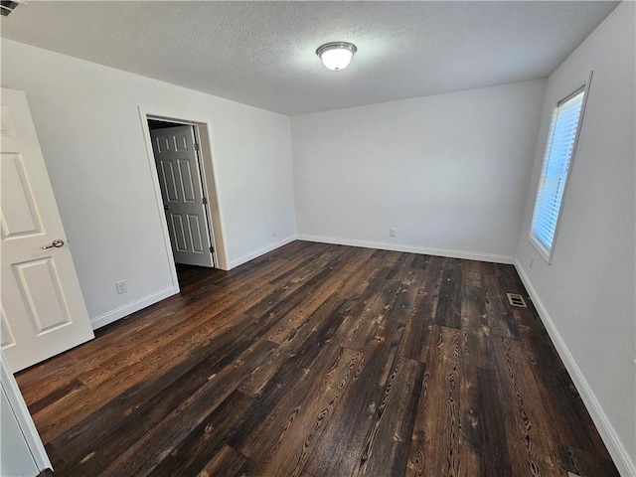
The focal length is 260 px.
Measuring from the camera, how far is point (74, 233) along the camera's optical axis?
2.31 metres

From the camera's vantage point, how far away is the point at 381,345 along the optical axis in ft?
7.15

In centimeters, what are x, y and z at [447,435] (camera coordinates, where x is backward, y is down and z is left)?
(-144, 108, -71)

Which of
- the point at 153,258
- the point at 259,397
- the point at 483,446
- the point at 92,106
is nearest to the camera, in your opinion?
the point at 483,446

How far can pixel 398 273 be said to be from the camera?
3592 millimetres

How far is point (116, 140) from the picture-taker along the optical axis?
252cm

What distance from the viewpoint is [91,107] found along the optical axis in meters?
2.33

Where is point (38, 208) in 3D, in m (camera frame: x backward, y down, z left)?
(-1.98, -0.23, 2.11)

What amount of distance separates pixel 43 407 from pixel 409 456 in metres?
2.27

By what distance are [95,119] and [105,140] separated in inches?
7.0

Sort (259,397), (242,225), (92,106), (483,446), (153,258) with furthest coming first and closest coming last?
(242,225), (153,258), (92,106), (259,397), (483,446)

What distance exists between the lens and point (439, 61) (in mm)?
2484

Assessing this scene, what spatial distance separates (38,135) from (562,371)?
4.29 metres

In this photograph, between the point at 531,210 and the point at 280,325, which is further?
the point at 531,210

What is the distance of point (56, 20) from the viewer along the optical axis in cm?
167

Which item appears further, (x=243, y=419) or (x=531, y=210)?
(x=531, y=210)

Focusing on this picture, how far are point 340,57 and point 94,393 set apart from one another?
305 cm

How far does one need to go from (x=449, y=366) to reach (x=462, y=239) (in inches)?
103

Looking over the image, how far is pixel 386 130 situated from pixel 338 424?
3.98m

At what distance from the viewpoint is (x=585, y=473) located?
1.25m

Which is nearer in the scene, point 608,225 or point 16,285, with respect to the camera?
point 608,225

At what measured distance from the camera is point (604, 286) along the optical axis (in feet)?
5.09

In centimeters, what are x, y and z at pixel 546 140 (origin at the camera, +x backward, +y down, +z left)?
(-295, -110, -256)
